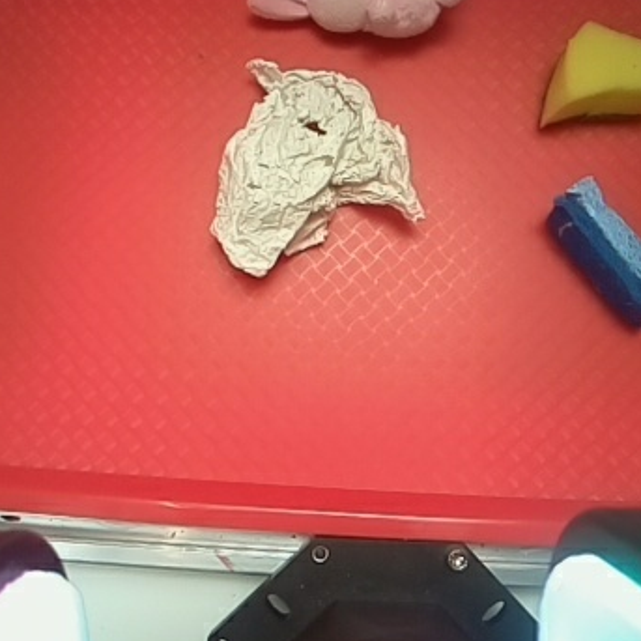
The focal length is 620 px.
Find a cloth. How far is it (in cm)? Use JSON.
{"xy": [305, 167], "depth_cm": 26.1}
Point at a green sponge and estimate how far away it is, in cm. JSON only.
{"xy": [610, 75], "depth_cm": 26.6}
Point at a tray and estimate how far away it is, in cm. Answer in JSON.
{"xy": [99, 432], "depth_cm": 28.0}
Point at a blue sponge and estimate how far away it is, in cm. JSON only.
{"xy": [613, 251], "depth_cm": 26.1}
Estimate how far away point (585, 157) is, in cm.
29.0
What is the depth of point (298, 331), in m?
0.283
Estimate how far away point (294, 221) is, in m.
0.263
